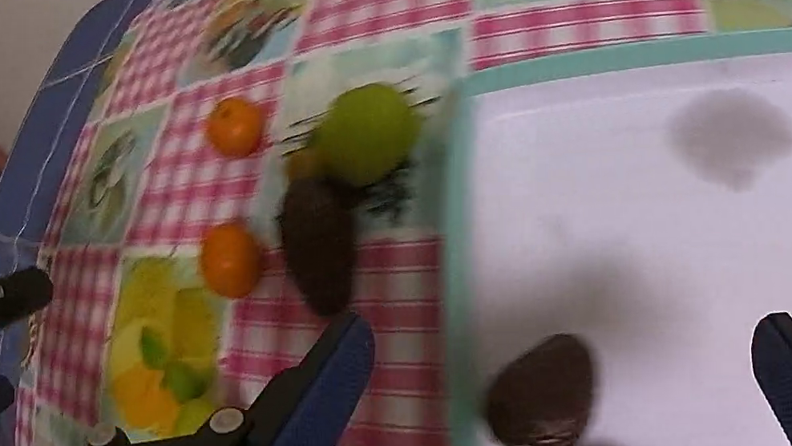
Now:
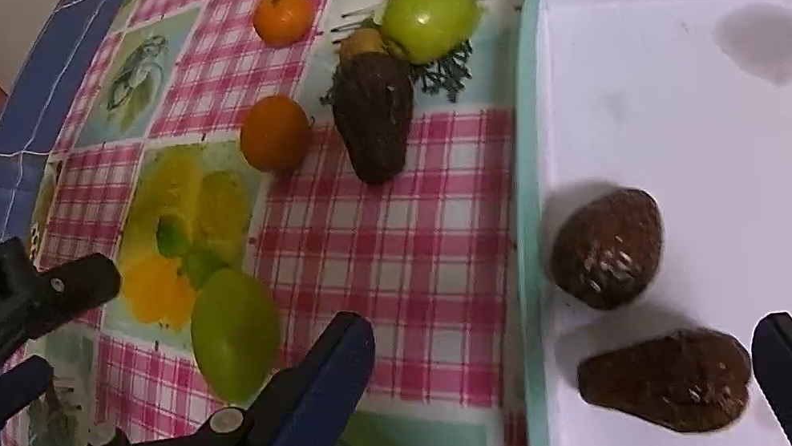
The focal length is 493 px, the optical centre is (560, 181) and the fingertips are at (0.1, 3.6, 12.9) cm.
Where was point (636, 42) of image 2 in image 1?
[580, 151]
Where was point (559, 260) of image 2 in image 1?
[493, 410]
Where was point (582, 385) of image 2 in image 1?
out of view
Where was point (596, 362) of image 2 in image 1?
out of view
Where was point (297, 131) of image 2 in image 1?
[250, 259]
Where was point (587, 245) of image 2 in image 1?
[518, 402]
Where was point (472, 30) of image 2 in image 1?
[413, 146]
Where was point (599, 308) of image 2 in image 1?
out of view
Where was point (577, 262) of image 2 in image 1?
[510, 416]
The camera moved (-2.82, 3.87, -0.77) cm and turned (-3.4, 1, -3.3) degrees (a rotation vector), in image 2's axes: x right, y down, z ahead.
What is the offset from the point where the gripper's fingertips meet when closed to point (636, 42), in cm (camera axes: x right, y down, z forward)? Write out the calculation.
Match in image 1: (580, 151)
Lens distortion: too large to triangulate
Depth by eye: about 21.7 cm
Right of the camera: about 3.5 cm
Down from the camera: about -6.4 cm
From the fingertips = (right, down, depth) - fingertips = (3.5, -6.4, 21.7) - (0.1, 3.6, 12.9) = (3.4, -10.0, 8.8) cm
Between the fingers? no
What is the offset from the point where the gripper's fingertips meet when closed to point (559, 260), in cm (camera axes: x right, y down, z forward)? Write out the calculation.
Match in image 1: (493, 410)
Lens distortion: too large to triangulate
Depth by eye: about 15.2 cm
Right of the camera = (x - centre x) * depth / focal length = (559 - 560) * 15.2 / 493 = 0.0 cm
Down from the camera = (y - centre y) * depth / focal length = (260 - 181) * 15.2 / 493 = 2.4 cm
From the fingertips = (right, down, depth) - fingertips = (0.0, 2.4, 15.2) - (0.1, 3.6, 12.9) = (-0.1, -1.2, 2.3) cm
Between the fingers? no
